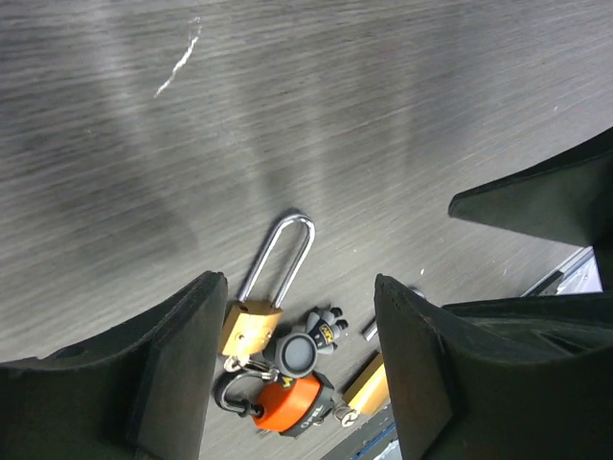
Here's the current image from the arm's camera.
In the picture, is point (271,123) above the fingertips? yes
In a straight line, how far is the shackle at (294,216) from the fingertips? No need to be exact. approx. 4 cm
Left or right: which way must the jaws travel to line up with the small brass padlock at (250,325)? left
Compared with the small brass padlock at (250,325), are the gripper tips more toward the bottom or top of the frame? top
